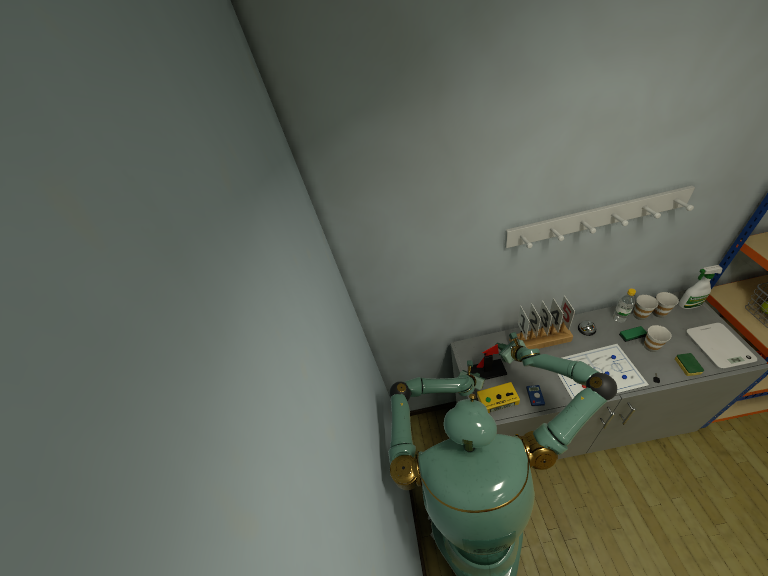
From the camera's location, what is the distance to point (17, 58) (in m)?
0.263

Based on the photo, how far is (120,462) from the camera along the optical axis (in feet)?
0.886

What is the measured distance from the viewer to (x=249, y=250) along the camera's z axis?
60.6cm

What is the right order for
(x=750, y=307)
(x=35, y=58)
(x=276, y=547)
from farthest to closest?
(x=750, y=307), (x=276, y=547), (x=35, y=58)

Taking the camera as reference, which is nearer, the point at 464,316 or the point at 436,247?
the point at 436,247

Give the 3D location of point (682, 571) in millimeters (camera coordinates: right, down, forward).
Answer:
(1477, 1403, 1755)

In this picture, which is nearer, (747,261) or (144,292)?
(144,292)

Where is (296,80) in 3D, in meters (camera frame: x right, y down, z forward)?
(-0.240, -0.568, 0.971)

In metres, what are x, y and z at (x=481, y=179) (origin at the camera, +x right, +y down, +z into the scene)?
(0.348, -0.387, 1.266)

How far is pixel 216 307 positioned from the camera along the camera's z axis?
18.04 inches

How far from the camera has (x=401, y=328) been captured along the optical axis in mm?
1825

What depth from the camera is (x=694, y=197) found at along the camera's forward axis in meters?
1.457

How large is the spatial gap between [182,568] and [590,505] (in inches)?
93.53

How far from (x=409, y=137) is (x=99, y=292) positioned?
3.328 feet

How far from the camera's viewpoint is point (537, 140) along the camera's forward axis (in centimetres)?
118.8

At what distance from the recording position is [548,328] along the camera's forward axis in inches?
66.20

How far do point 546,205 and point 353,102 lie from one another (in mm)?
835

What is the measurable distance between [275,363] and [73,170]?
0.393m

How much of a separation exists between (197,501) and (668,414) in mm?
2233

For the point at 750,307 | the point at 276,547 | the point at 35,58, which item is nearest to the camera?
the point at 35,58

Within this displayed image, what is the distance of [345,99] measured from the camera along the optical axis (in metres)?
1.021

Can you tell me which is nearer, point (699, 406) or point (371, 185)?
point (371, 185)

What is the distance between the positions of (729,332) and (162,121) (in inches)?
90.29
